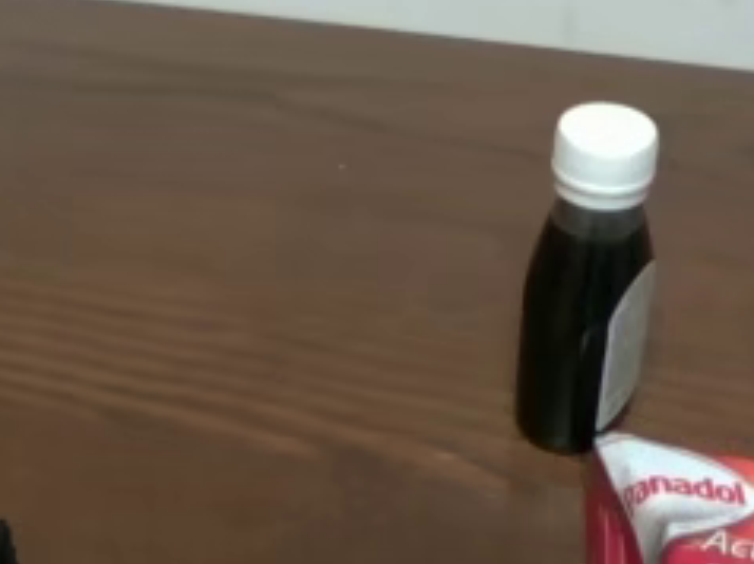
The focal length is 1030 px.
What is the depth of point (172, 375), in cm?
36.5
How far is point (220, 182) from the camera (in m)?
0.479
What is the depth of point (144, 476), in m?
0.325
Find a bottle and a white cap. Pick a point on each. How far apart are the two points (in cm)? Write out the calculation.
Bottle: pixel (587, 296), depth ≈ 31.1 cm
White cap: pixel (609, 137), depth ≈ 29.4 cm
Gap across the image ≈ 4.7 cm
Depth gap = 31.1 − 29.4 = 1.7 cm
Distance = √(gap across the image² + depth gap²) = √(4.7² + 1.7²) = 5.0 cm
